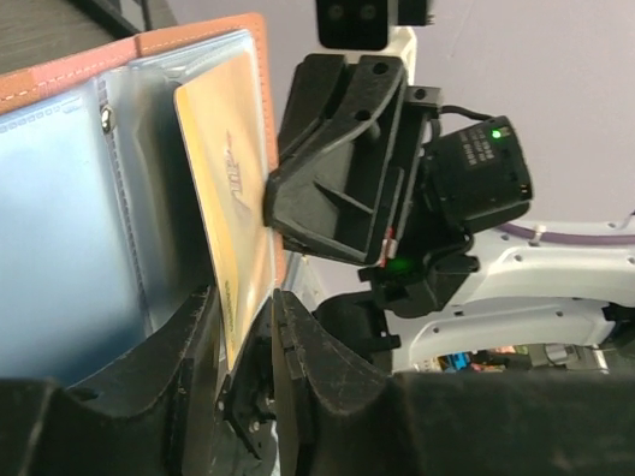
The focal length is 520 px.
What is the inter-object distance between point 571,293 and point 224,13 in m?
0.523

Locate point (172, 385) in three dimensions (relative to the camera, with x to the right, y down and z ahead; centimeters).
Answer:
(-2.2, 2.2, 7.5)

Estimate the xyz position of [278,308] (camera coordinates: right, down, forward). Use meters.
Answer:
(-0.009, 0.016, 0.120)

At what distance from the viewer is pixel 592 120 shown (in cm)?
71.8

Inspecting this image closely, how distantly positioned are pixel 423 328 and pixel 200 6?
0.497 meters

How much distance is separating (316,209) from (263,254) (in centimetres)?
4.0

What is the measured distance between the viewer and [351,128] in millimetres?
227

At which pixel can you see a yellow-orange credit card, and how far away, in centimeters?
[224, 183], 14.4 centimeters

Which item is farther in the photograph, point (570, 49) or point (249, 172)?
point (570, 49)

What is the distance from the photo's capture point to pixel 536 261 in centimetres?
41.6

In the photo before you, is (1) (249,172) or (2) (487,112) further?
(2) (487,112)

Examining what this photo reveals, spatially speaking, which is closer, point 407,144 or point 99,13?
point 407,144

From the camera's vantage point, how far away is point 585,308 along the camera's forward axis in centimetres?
48.9

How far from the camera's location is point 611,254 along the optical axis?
0.434m

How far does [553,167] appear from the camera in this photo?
74.8 cm

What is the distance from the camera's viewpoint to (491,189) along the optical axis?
0.330 m

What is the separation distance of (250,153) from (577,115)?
0.666m

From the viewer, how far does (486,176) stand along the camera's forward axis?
12.94 inches
